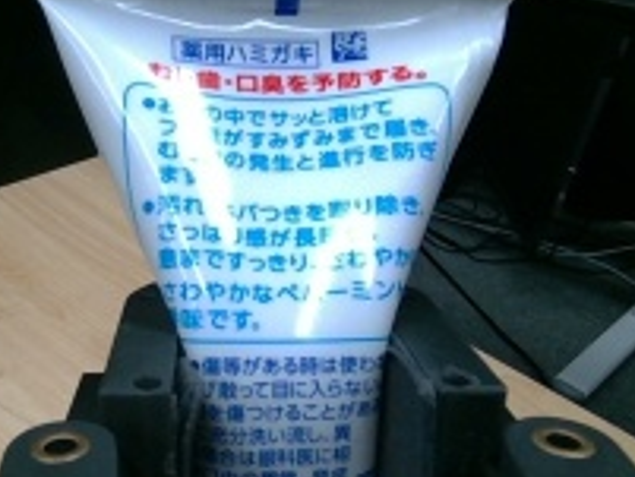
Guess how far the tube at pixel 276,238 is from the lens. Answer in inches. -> 3.2 inches
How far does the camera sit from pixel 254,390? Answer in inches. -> 3.2 inches
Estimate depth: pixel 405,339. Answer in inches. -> 3.3 inches
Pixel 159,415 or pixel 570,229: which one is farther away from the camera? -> pixel 570,229
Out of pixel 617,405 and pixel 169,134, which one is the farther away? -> pixel 617,405
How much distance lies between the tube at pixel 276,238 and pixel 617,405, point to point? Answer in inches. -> 63.2 inches
